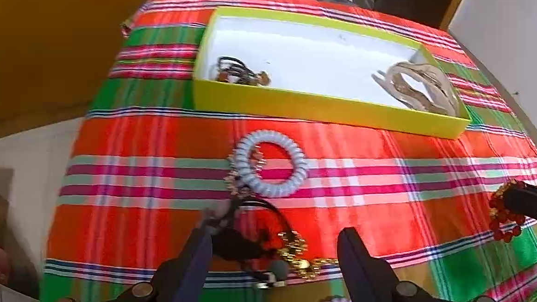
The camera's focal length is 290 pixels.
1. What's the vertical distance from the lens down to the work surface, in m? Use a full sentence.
The lens's height over the work surface is 0.174 meters.
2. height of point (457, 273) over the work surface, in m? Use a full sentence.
Relative to the work surface, the height of point (457, 273) is 0.000 meters.
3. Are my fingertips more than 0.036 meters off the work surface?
yep
